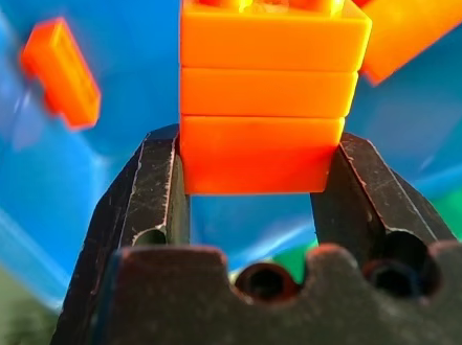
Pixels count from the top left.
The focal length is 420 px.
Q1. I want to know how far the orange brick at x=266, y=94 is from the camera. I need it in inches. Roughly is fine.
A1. 3 in

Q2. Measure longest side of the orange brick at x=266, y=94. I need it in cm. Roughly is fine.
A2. 3 cm

